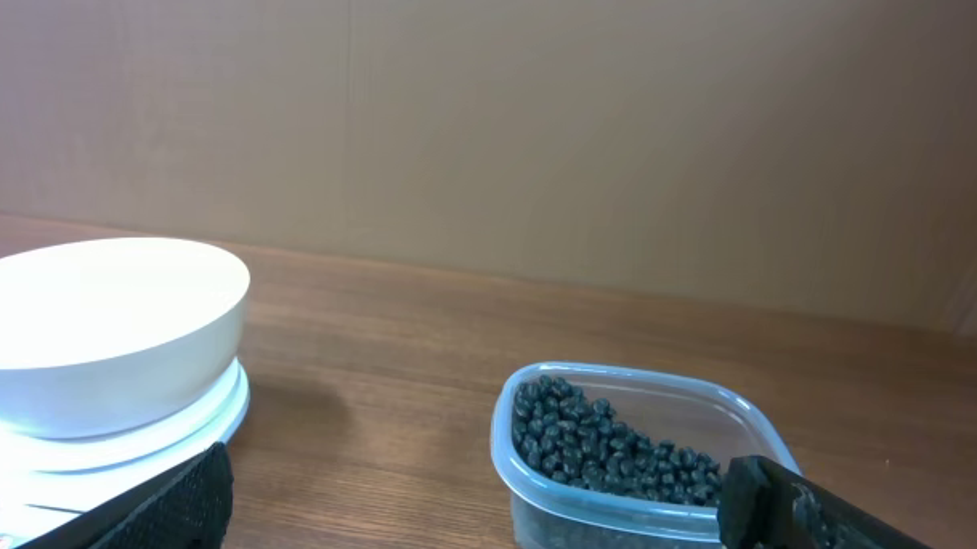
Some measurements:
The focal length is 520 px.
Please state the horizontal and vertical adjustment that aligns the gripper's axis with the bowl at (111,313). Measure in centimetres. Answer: 27.1 to the left; 10.0 down
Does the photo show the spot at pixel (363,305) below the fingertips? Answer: no
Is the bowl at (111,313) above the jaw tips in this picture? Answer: yes
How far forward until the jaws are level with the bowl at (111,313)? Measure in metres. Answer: 0.256
